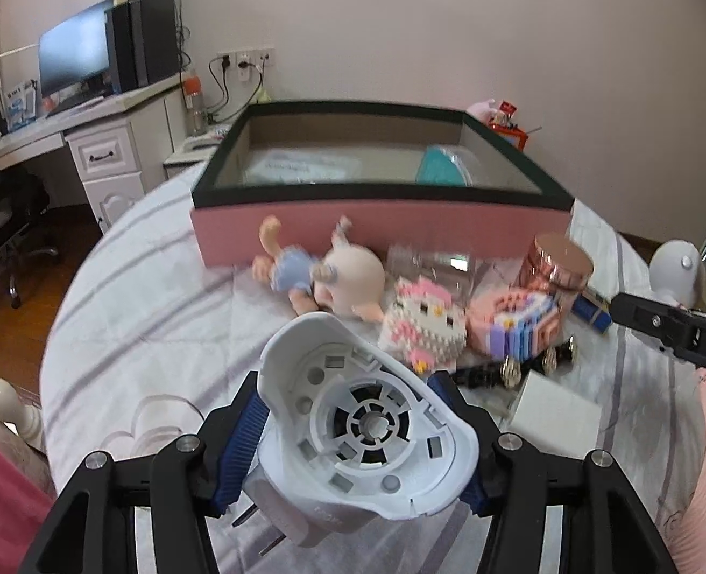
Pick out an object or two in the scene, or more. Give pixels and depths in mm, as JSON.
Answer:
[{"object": "white box", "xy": [555, 411], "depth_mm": 131}, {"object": "doll", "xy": [320, 274], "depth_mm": 174}, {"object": "pink storage box", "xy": [380, 231], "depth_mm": 216}, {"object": "striped bedspread", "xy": [148, 314], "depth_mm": 177}, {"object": "brick block", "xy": [517, 325], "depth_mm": 150}]

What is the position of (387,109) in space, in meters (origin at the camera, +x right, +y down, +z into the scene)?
(0.044, -0.221, 0.370)

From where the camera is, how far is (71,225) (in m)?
1.45

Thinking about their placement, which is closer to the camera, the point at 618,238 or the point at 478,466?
the point at 478,466

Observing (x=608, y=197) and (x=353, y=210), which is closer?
(x=353, y=210)

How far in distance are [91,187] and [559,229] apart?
4.383ft

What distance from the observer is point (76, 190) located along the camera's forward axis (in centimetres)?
143.6

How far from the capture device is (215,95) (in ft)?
3.88

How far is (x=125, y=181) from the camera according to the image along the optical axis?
0.90m

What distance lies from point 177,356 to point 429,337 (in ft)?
0.44

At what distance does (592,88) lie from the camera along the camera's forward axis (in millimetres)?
1102

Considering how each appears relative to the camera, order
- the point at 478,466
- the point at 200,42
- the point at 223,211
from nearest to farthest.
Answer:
the point at 478,466 → the point at 223,211 → the point at 200,42

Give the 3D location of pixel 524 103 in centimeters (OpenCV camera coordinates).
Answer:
(80.7, -85.7, 122.5)

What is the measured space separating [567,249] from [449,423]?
0.16 metres

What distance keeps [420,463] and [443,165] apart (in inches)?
9.21

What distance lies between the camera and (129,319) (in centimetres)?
17.3

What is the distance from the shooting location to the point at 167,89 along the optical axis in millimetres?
953

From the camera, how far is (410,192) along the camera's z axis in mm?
201
